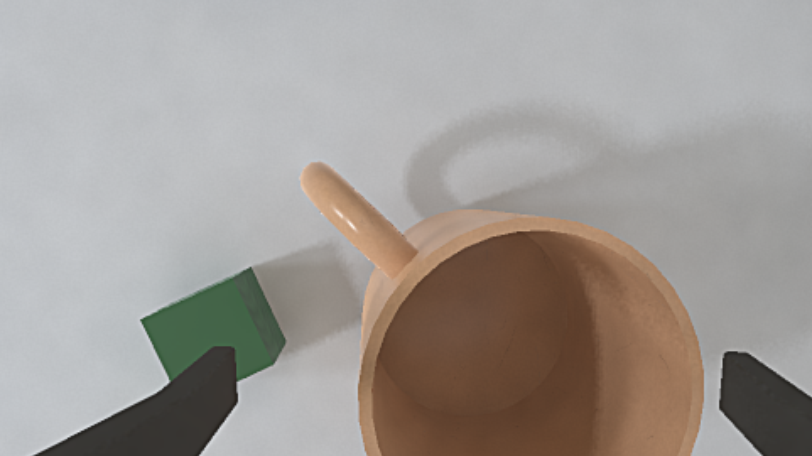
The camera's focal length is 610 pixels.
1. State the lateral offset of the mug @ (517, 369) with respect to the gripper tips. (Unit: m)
Right: 0.020 metres
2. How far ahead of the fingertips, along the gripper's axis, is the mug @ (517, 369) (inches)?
3.5 inches
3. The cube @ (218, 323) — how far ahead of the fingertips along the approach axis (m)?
0.054 metres
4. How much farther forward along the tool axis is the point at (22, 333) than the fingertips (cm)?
7.4 centimetres
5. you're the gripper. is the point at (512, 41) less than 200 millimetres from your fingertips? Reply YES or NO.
YES
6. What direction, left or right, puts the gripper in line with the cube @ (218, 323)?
Left
